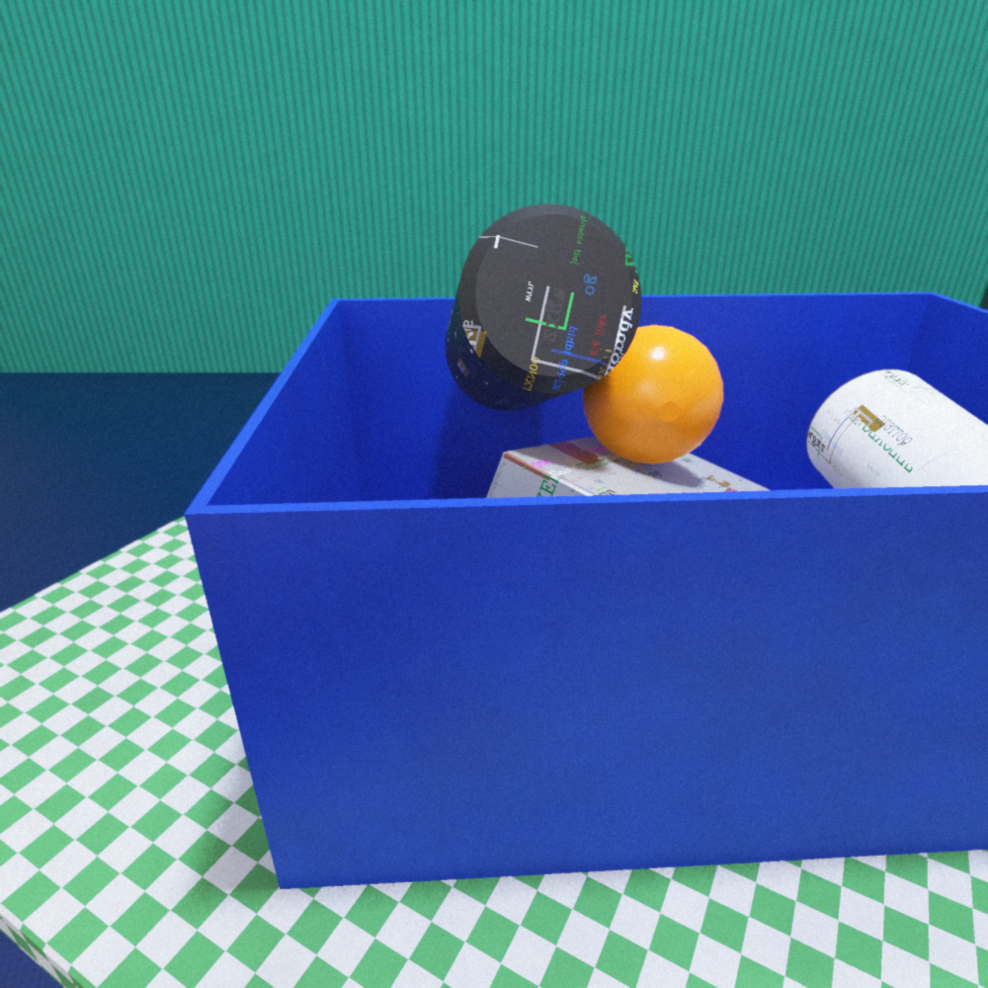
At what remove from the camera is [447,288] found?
306.0 cm

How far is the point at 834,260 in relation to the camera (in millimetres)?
3014

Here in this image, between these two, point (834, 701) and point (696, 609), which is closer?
point (696, 609)

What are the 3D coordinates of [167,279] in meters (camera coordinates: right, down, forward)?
(-1.482, -0.975, 3.032)

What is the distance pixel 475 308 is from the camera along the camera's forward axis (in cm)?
25.3

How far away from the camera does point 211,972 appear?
0.235 meters

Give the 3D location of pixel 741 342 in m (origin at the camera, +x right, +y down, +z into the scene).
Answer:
(0.160, -0.098, 0.431)

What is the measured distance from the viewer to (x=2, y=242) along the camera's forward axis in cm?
295.2

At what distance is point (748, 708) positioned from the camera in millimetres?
228

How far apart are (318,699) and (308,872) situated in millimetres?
92

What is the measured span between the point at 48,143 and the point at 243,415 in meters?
1.389

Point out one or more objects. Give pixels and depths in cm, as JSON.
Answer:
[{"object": "jar", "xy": [541, 307], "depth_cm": 25.5}]

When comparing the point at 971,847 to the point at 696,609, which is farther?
the point at 971,847

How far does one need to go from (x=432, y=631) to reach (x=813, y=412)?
0.362m

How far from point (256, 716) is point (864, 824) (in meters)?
0.235

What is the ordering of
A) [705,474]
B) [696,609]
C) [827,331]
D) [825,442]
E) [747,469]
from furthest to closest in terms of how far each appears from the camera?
[747,469] → [827,331] → [705,474] → [825,442] → [696,609]

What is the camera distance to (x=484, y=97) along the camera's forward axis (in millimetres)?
2701

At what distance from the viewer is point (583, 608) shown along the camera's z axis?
203mm
